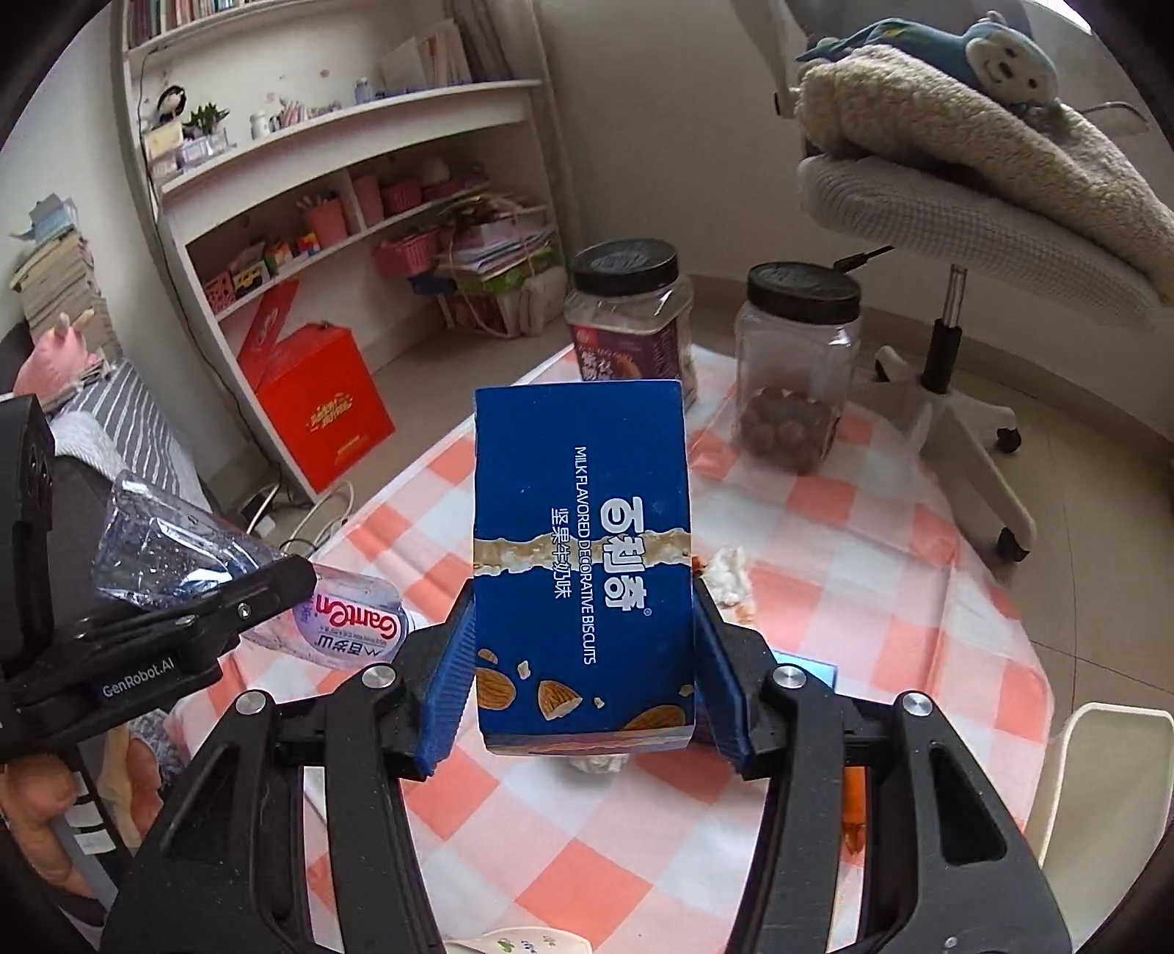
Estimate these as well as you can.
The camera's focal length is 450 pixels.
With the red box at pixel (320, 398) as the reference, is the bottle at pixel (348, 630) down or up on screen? down
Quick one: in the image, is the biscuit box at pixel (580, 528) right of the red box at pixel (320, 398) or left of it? right
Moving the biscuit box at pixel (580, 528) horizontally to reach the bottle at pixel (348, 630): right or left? left
